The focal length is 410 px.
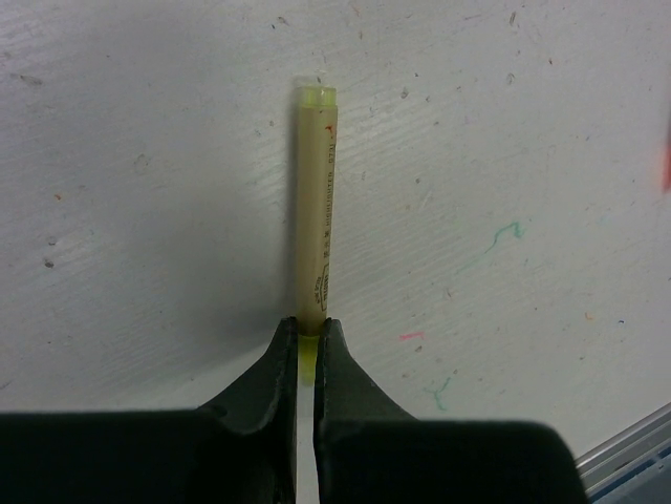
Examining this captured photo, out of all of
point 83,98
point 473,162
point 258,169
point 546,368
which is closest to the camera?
point 83,98

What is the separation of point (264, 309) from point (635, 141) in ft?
0.576

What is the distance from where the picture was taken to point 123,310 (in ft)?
0.426

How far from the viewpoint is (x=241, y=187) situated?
12.6cm

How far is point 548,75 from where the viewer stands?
0.148m

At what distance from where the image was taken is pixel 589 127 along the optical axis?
0.544 feet

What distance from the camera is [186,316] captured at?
0.455 feet

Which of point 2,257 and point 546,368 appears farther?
point 546,368

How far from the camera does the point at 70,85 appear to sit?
0.328ft

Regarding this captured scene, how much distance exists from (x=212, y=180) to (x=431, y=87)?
77 millimetres

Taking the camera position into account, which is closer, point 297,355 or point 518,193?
point 297,355

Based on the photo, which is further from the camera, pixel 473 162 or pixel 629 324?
pixel 629 324

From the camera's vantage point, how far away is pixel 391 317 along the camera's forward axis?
17.3 cm

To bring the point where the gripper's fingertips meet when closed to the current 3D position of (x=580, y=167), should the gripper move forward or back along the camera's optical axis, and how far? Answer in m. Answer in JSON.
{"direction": "forward", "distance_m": 0.026}

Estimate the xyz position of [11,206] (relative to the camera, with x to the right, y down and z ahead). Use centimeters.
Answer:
(-8.7, -1.3, 10.7)

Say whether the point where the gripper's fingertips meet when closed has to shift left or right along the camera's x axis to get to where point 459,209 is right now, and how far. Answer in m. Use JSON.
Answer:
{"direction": "right", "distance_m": 0.054}

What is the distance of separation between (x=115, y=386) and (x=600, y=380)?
27.9 centimetres

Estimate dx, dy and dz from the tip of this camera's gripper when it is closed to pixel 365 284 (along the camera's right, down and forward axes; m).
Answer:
(0.017, -0.013, 0.012)

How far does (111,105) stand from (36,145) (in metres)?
0.021

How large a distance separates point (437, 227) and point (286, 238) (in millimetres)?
60

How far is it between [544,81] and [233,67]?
0.365 feet

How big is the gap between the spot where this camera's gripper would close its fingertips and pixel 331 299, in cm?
1.3

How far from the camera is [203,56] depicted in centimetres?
10.7

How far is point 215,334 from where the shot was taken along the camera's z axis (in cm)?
14.6

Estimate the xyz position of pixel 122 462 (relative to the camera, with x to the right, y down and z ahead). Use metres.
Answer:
(-0.017, 0.016, 0.031)

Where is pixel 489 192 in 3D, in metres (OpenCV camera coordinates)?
(0.058, -0.025, 0.162)

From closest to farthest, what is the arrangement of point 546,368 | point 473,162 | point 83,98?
1. point 83,98
2. point 473,162
3. point 546,368
